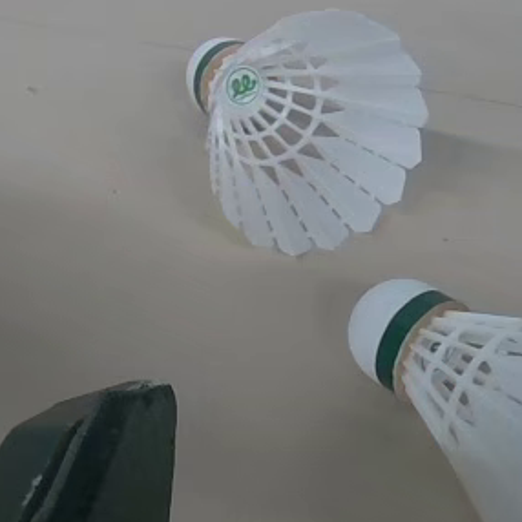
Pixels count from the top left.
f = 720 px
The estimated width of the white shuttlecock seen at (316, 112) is 6.2 cm.
